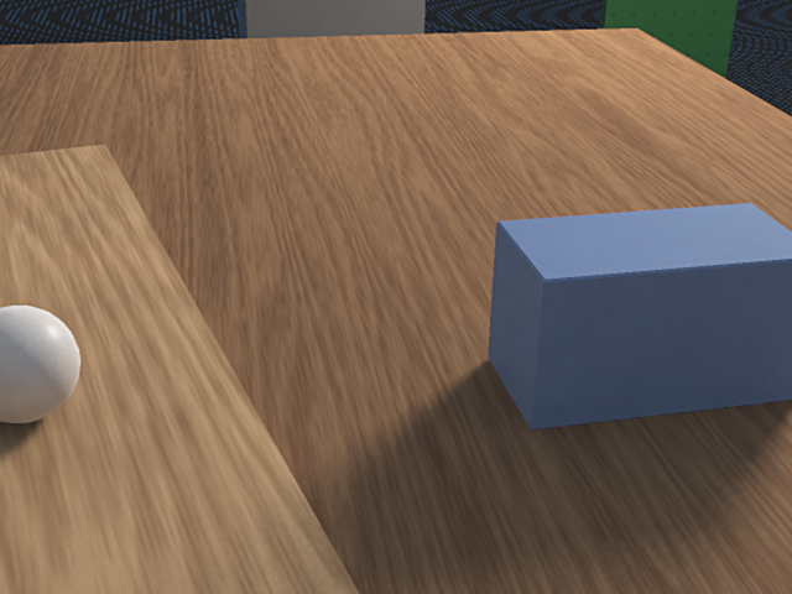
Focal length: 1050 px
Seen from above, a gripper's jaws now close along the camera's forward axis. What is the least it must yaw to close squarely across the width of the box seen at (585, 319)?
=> 12 degrees
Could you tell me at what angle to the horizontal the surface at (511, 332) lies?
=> 90 degrees
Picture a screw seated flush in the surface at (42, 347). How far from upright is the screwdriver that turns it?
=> 52 degrees
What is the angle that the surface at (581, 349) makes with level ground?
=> 90 degrees
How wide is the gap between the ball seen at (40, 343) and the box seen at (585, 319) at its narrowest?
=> 5.8 inches
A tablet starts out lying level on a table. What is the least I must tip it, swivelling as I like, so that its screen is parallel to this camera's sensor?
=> 63 degrees
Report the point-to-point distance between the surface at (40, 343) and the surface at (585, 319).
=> 6.9 inches
